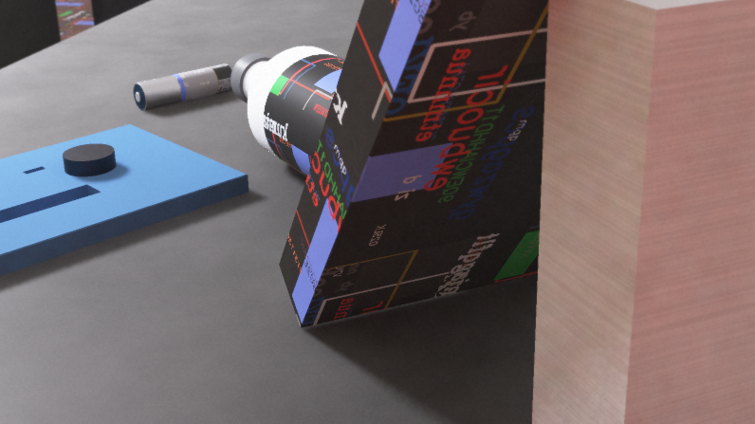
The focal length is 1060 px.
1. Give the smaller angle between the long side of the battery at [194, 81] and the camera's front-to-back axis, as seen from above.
53 deg.
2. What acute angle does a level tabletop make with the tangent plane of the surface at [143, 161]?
0 deg.
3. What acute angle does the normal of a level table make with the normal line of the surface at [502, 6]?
52 deg.
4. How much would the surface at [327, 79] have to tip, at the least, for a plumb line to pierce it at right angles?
22 deg.
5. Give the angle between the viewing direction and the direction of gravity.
67 deg.
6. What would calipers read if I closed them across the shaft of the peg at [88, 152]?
0.03 m.
